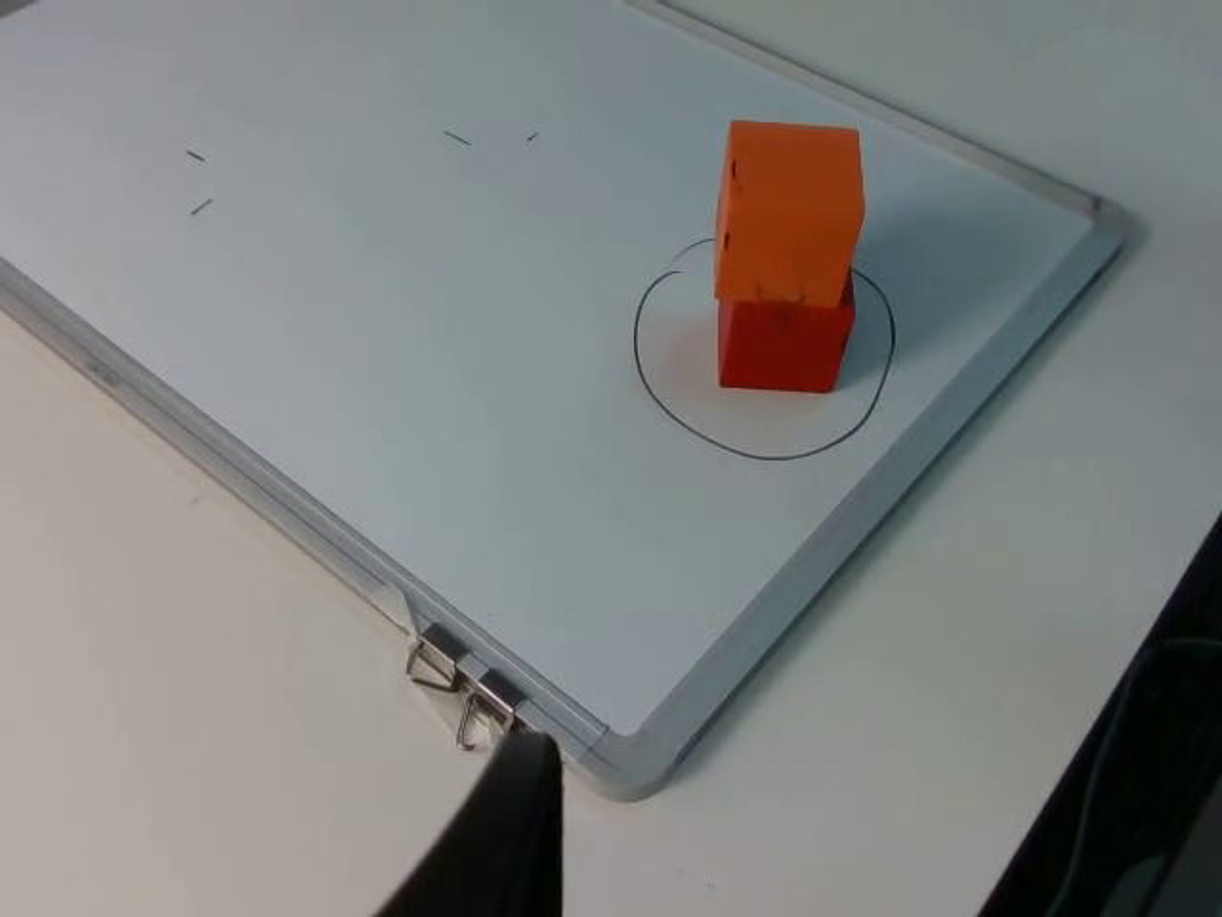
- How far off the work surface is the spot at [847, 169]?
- Its height is 108 millimetres.
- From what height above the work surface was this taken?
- The camera is at 386 millimetres.
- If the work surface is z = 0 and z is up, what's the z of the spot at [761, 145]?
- Its height is 108 millimetres.
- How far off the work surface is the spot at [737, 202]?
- It's 106 millimetres up.
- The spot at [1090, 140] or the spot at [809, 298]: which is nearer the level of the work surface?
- The spot at [1090, 140] is lower.
